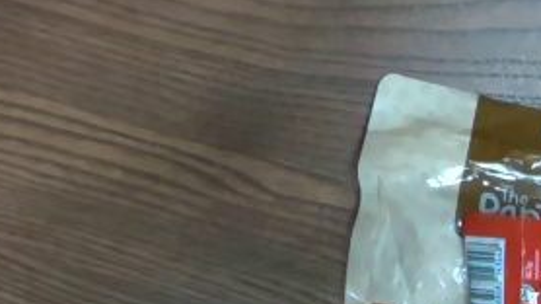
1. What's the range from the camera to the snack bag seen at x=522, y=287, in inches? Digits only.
9.2
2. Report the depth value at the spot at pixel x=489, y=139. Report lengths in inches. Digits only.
10.2
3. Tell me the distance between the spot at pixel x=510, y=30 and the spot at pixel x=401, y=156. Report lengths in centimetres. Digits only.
7.4
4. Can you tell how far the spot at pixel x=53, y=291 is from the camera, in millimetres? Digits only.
312
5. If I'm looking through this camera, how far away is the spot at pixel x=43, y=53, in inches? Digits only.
12.0
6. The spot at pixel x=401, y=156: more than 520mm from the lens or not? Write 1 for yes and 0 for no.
0
